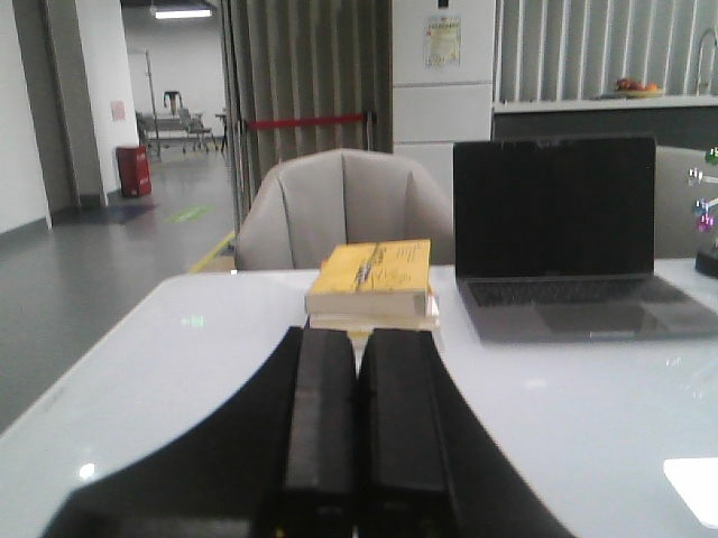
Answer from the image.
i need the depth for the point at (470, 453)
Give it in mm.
77mm
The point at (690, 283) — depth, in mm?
825mm
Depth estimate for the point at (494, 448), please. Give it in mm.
79mm
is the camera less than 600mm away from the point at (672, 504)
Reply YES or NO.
YES
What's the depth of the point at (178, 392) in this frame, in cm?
57.2cm
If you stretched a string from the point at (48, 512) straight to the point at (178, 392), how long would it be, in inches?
6.8in
